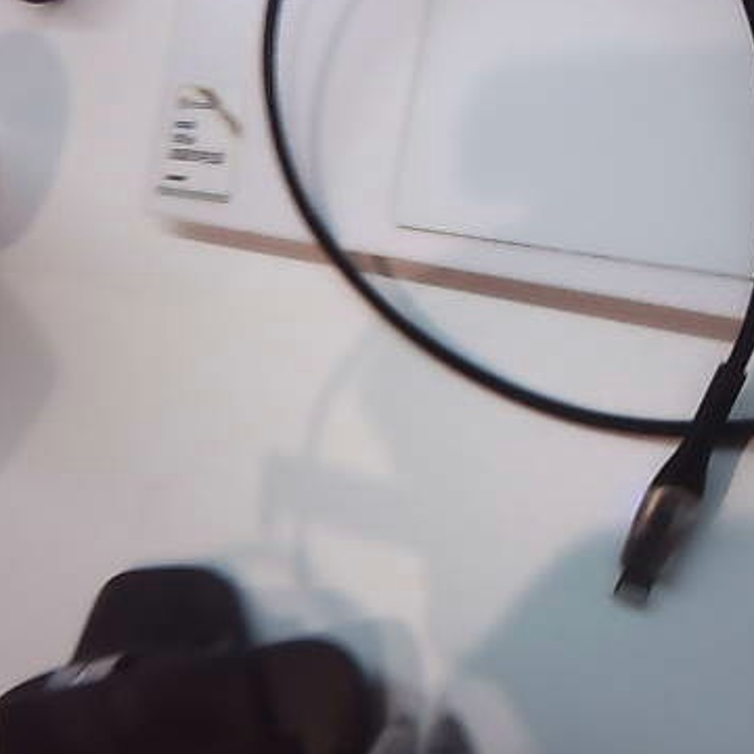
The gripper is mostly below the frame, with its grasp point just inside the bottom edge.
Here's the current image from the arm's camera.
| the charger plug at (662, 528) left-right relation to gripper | right |
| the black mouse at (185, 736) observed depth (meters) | 0.209 |
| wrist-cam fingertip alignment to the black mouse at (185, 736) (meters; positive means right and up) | -0.063, -0.099 |
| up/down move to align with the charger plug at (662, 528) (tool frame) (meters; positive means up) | -0.040 |
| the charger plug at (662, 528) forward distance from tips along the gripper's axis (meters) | 0.074 |
